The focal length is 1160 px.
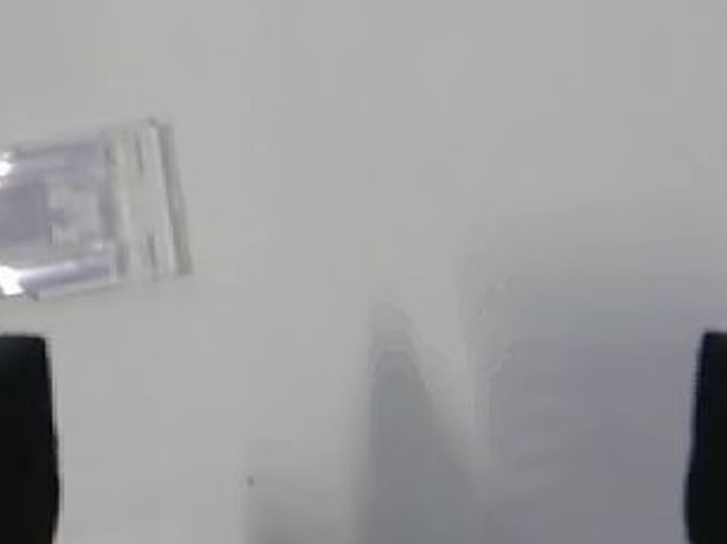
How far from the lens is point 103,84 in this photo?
11.49 inches

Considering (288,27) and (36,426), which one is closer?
(36,426)

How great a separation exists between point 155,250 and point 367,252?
0.05m

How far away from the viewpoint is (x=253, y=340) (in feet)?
0.93

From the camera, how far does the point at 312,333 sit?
0.28 metres

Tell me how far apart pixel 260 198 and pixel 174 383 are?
0.05 metres

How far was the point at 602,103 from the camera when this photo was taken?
295 millimetres

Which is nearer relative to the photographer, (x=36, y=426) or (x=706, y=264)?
(x=36, y=426)

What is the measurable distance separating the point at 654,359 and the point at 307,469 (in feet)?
0.29

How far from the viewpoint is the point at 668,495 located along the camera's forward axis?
0.921 feet

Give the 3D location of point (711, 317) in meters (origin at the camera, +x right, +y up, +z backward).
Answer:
(0.086, -0.011, -0.288)

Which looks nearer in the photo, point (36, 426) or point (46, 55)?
point (36, 426)

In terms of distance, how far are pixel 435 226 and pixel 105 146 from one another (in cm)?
8.5

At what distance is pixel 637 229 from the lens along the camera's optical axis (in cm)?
29.1

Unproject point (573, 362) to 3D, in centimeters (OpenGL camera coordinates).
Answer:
(5.1, -2.2, -28.5)

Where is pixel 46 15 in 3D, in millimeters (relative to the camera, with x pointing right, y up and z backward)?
(-81, 66, -294)

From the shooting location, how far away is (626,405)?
0.931 feet

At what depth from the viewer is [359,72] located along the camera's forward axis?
0.29 meters

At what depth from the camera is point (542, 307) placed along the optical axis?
11.30 inches

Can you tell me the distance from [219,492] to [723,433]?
18.2cm

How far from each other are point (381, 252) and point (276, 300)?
28 millimetres
